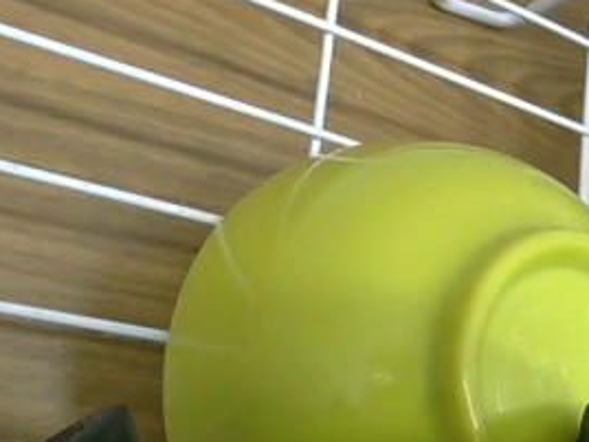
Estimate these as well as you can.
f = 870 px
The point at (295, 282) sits 145 mm from the camera.
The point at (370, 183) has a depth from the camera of 154 mm.
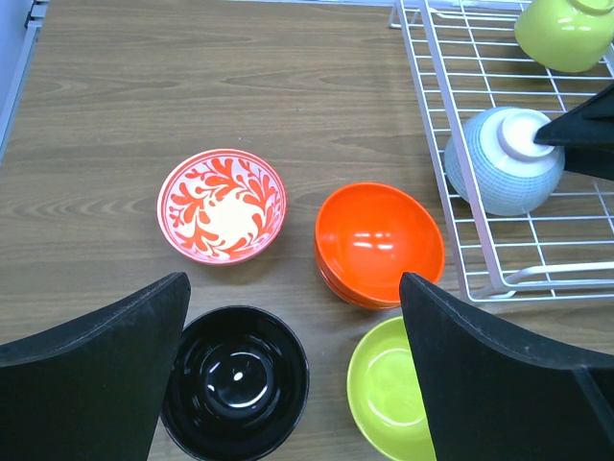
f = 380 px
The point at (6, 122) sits 421 mm from the camera.
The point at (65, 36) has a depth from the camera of 469 mm.
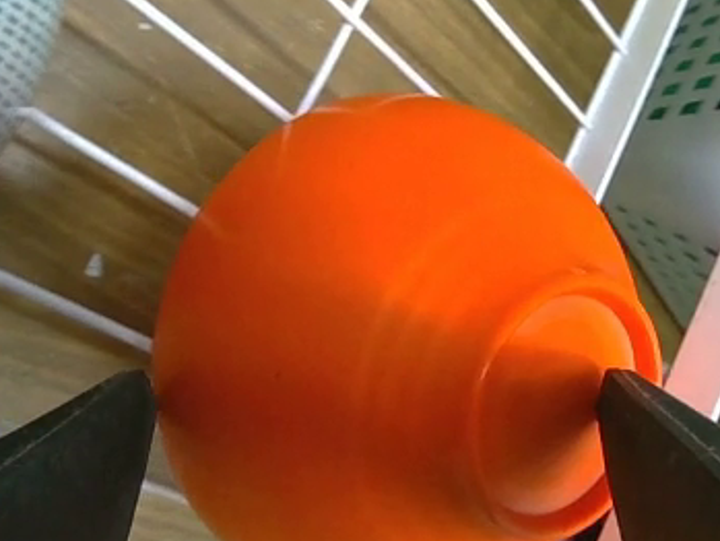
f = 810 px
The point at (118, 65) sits 190 mm from the camera.
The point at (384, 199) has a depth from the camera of 135 mm.
